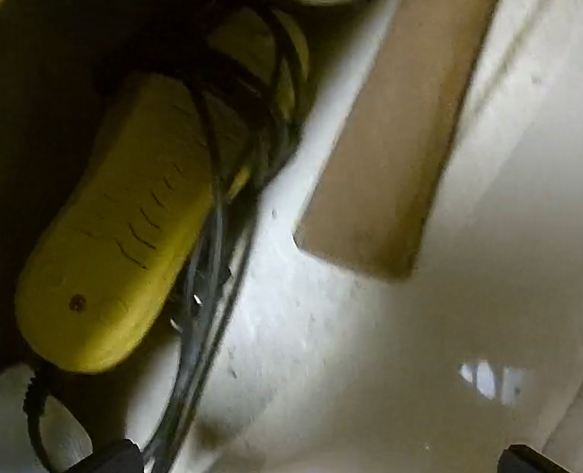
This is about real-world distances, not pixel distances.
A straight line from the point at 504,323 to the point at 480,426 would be 0.043 m long.
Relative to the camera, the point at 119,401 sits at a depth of 0.202 m.
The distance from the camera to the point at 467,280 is 0.155 m.
